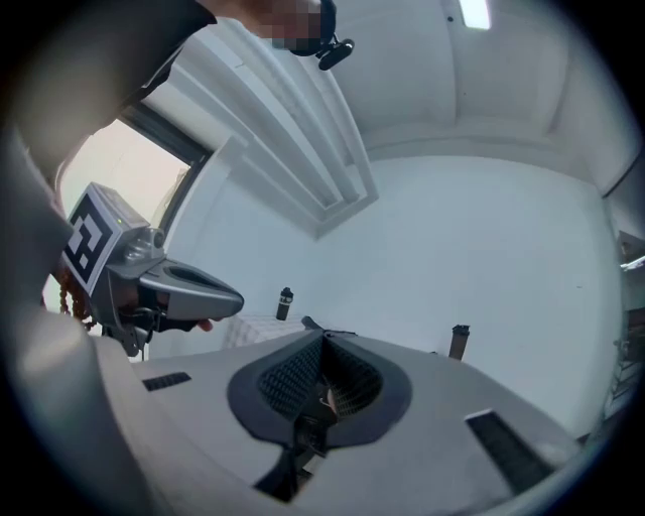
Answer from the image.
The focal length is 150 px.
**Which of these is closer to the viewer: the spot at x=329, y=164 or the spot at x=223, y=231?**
The spot at x=223, y=231

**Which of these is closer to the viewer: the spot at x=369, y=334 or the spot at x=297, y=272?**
The spot at x=369, y=334

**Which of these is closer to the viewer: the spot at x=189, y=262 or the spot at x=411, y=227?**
The spot at x=189, y=262

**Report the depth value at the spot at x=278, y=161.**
969 mm

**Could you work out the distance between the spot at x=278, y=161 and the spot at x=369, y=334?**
1391 mm

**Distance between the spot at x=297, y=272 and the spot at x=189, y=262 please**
831 mm

